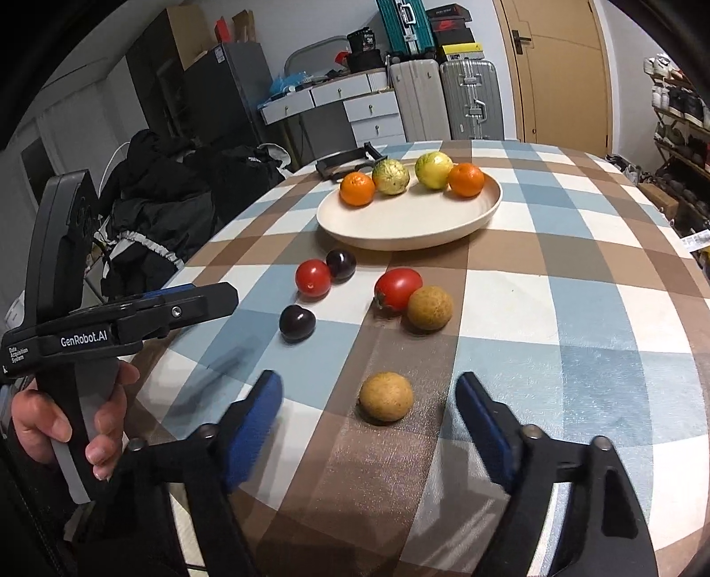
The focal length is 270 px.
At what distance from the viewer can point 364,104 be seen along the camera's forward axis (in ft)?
4.640

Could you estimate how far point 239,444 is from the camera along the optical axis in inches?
2.76

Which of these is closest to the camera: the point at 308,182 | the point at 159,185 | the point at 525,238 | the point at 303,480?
the point at 303,480

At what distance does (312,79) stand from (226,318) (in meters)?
2.142

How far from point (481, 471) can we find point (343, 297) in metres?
0.155

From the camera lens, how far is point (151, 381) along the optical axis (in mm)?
196

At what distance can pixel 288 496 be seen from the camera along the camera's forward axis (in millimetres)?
113

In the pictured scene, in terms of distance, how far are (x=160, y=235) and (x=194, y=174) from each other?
0.660 ft

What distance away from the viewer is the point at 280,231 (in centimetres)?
33.5

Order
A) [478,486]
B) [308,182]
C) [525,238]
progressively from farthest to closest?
[308,182], [525,238], [478,486]

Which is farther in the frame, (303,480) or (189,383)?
(189,383)

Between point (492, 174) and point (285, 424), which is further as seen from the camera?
point (492, 174)

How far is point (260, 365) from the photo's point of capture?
0.181 metres

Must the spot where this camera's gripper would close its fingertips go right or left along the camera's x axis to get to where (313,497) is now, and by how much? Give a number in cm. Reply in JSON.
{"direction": "left", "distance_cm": 2.9}

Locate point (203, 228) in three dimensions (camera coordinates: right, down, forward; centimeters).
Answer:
(-42.9, -20.6, 59.8)

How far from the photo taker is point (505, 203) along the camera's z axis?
0.261 metres

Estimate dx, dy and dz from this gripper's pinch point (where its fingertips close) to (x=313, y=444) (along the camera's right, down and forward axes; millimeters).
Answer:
(-31, 38, 4)

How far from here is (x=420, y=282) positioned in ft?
0.581

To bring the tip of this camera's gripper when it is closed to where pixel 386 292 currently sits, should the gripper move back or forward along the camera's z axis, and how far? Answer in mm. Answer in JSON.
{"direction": "forward", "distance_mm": 42}

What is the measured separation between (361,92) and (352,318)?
182.4 centimetres

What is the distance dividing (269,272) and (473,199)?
23.3cm

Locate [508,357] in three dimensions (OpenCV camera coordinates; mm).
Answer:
(81, 29, 141)

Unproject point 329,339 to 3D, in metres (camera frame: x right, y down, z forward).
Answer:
(-0.026, 0.022, 0.185)

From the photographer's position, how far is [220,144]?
1.749 m

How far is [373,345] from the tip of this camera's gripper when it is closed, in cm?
4.5

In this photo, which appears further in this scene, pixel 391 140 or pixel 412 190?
pixel 391 140

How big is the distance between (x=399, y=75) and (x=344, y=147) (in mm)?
991
